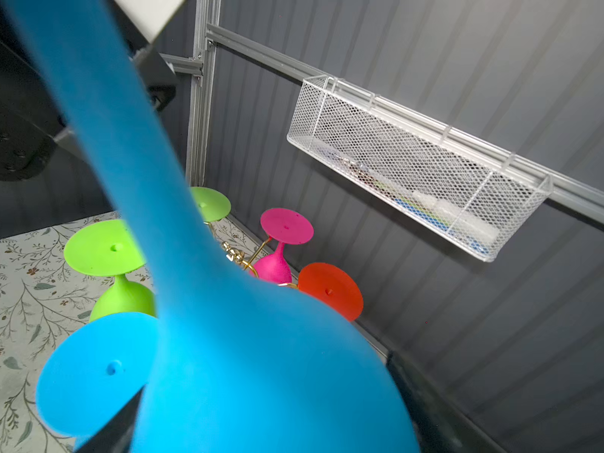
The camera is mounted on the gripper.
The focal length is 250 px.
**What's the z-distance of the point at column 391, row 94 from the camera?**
484 mm

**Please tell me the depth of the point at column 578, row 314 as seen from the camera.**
426 mm

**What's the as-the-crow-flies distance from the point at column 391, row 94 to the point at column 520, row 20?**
186 mm

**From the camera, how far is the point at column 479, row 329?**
520 mm

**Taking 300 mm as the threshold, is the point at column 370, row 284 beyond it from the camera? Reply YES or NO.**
YES

